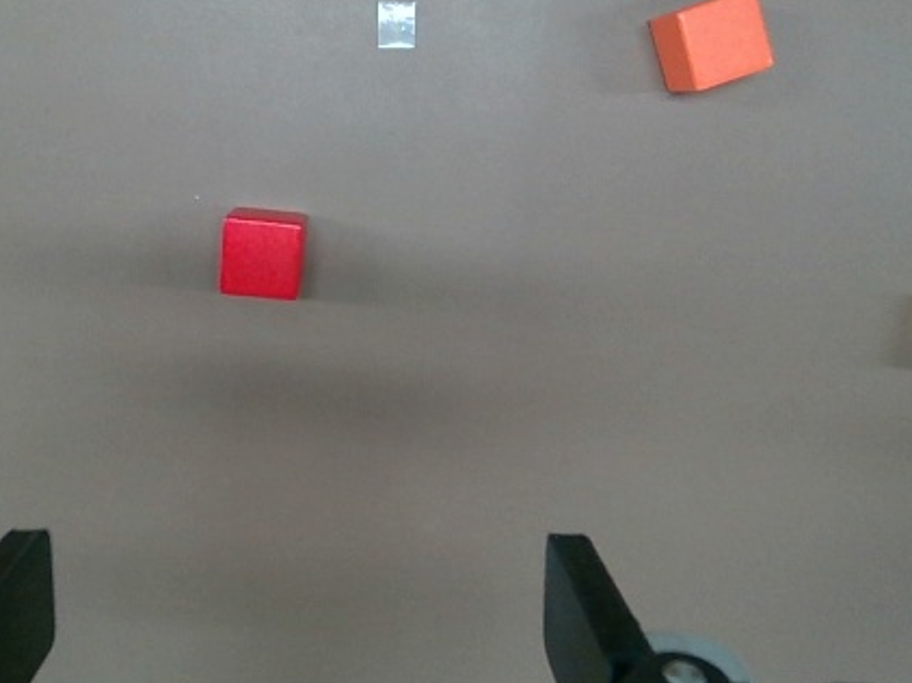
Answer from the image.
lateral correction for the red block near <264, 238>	Left
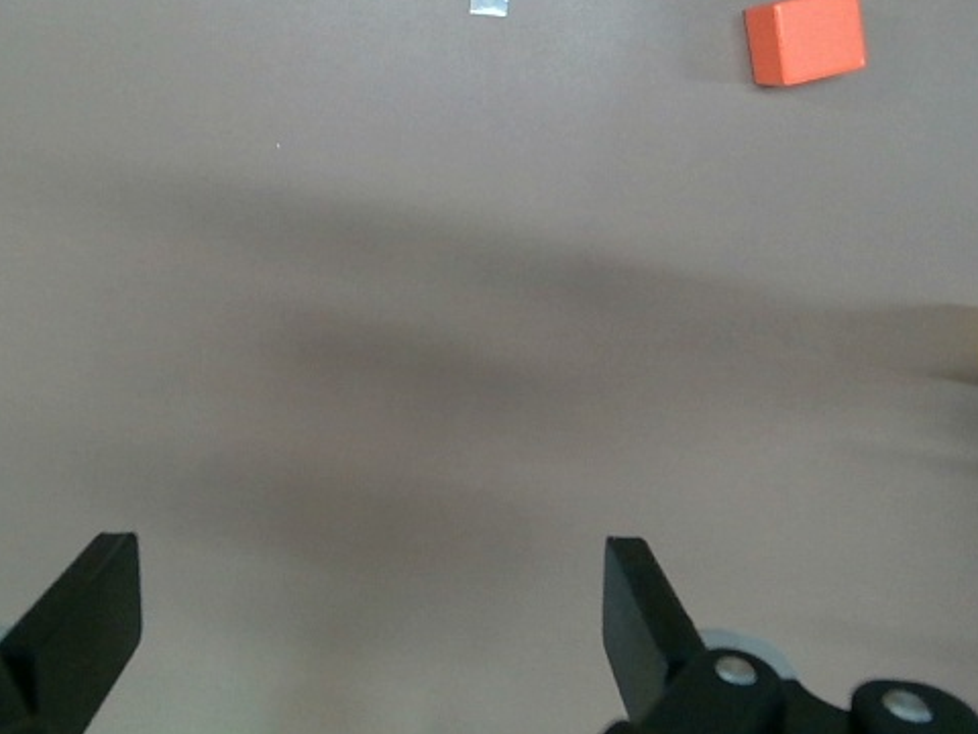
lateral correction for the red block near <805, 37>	Right
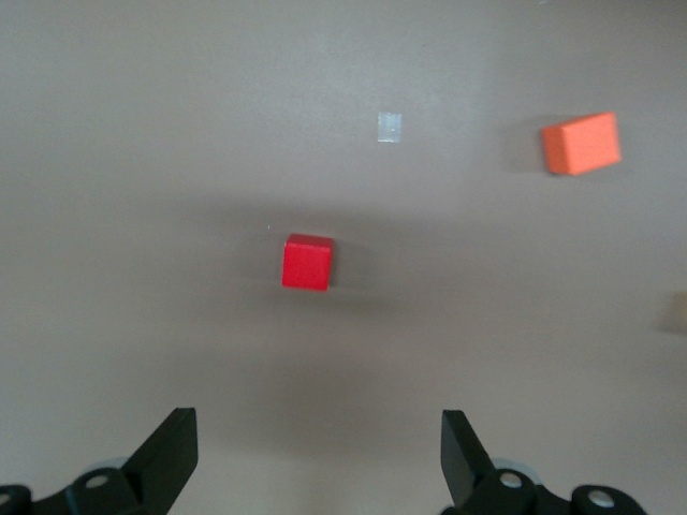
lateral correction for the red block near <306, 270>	Left
